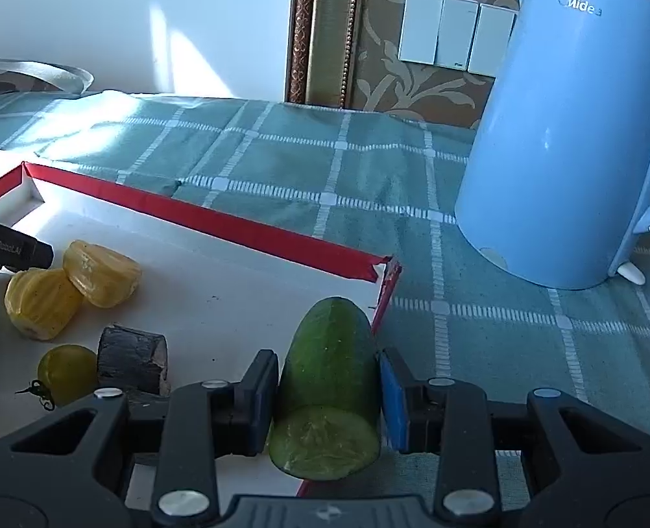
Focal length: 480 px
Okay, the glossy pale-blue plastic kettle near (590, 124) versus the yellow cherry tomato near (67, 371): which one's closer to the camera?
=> The yellow cherry tomato, I think.
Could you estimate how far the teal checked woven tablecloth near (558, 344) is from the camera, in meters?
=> About 0.294 meters.
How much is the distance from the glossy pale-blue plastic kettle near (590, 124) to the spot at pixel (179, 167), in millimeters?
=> Just about 336 millimeters.
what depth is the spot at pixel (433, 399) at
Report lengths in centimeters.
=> The depth is 9.7 centimeters.
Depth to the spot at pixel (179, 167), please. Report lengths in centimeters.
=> Around 41.8 centimeters.
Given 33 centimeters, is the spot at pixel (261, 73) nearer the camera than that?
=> No.
